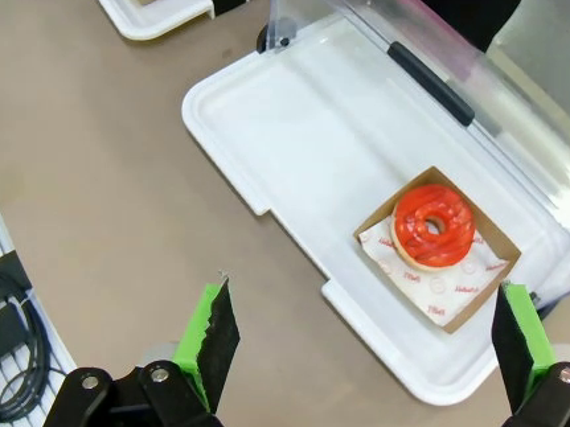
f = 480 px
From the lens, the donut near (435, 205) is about 50.3 cm away.
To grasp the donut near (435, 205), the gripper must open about 9.0 cm.
